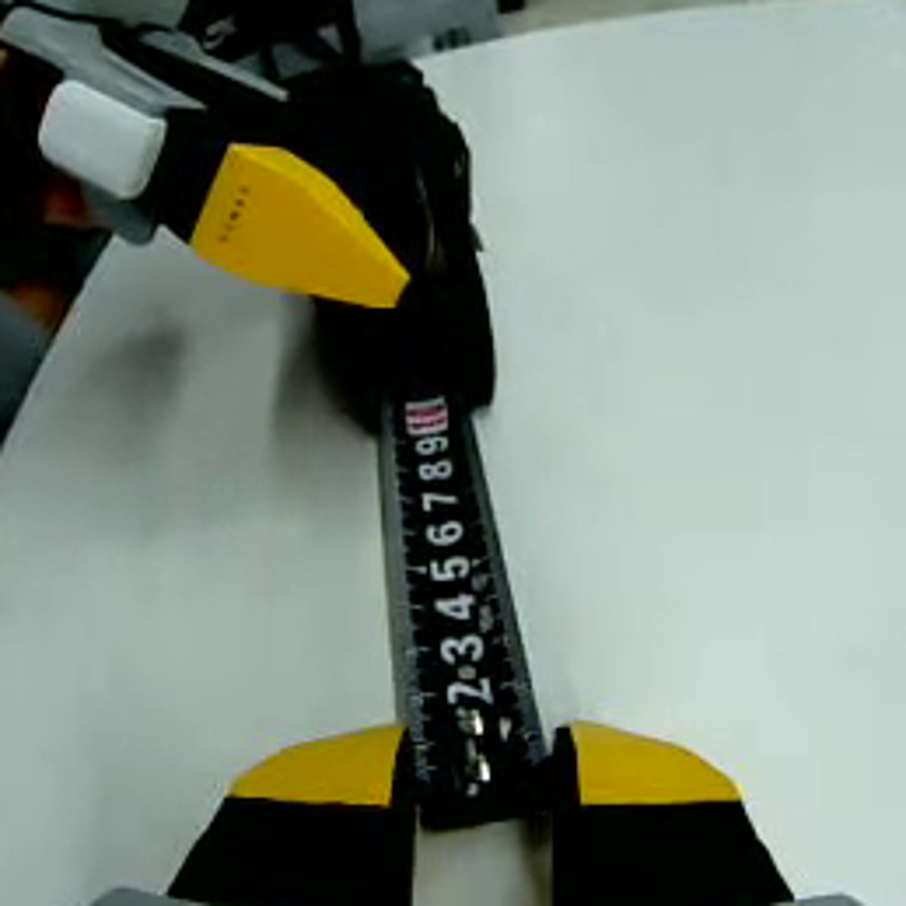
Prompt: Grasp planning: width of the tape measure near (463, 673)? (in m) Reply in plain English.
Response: My estimate is 0.022 m.

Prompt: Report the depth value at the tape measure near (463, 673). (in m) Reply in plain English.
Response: 0.120 m or so.

